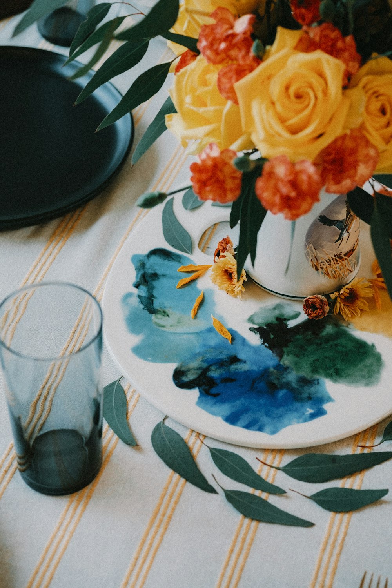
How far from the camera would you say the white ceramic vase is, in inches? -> 34.1
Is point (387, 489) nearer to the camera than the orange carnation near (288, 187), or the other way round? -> orange carnation near (288, 187)
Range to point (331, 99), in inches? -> 26.8
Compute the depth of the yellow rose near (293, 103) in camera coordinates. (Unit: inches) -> 27.2
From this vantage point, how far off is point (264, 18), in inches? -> 29.4
